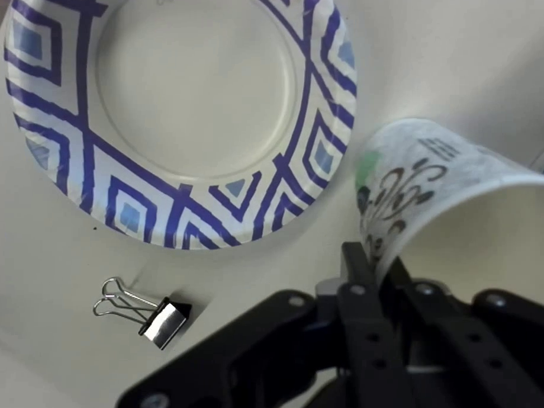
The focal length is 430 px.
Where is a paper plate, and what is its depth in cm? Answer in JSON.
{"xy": [184, 96], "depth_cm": 21.9}
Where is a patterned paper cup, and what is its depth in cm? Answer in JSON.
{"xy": [487, 225], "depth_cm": 20.2}
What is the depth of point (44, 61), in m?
0.183
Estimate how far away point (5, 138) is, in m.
0.228
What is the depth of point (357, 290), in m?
0.126
